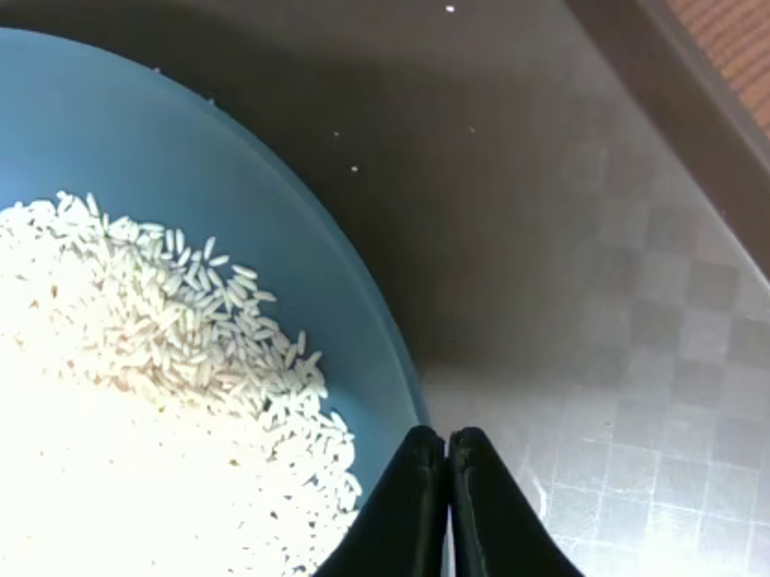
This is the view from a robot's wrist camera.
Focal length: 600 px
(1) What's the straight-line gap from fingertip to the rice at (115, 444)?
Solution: around 10.4 cm
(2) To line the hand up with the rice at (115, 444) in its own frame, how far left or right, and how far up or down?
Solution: left: 8.3 cm, then down: 4.2 cm
